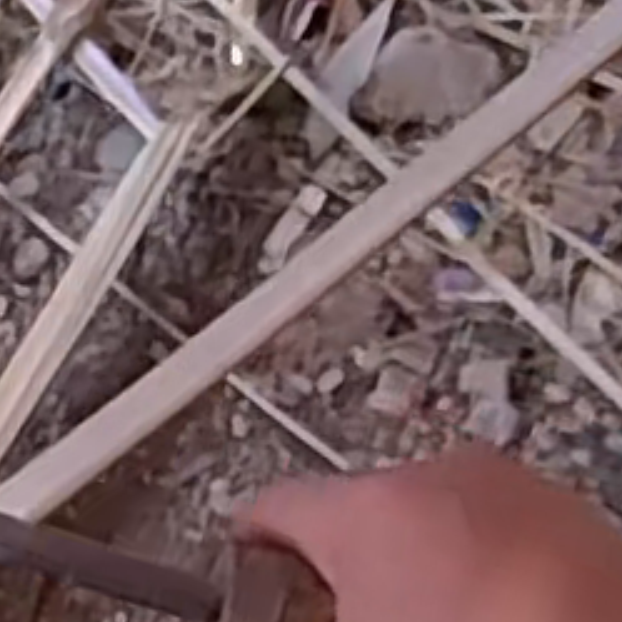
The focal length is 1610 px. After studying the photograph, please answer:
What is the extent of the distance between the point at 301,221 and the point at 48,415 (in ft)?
0.65

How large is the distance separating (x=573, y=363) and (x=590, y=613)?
603 mm

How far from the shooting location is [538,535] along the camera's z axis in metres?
0.36

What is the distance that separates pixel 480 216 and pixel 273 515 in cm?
61.5

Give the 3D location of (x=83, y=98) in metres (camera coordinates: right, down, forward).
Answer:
(-0.147, -0.138, 1.031)

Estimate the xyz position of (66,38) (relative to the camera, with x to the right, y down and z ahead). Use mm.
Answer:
(-155, -173, 1004)

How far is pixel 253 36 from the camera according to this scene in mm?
1024

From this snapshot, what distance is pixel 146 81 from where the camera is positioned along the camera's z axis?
1029 mm

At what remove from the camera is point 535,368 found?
0.94 metres

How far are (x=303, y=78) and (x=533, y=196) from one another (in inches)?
6.35

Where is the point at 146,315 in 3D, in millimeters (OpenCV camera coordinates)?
(-98, 3, 951)

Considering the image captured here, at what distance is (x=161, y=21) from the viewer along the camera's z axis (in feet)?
3.41

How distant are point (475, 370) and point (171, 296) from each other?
184mm

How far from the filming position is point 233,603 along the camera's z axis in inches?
14.72

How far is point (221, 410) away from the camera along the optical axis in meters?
0.93

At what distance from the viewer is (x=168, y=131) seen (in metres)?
0.96

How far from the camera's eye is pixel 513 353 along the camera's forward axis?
3.112 feet

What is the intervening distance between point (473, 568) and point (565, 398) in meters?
0.59
